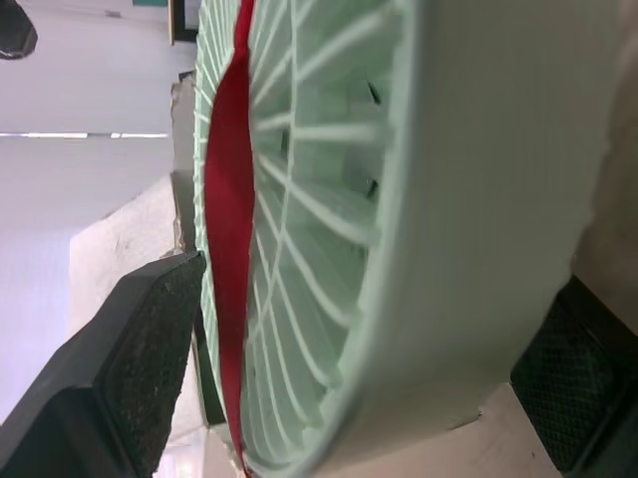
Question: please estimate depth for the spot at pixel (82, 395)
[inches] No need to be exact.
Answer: about 2 in

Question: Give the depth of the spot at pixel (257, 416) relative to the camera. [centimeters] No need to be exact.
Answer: about 8 cm

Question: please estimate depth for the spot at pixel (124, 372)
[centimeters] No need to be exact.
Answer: about 6 cm

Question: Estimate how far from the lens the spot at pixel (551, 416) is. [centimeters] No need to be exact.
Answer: about 7 cm

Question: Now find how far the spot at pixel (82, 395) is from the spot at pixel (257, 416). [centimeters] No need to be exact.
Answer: about 4 cm

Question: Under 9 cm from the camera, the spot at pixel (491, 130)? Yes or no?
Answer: yes

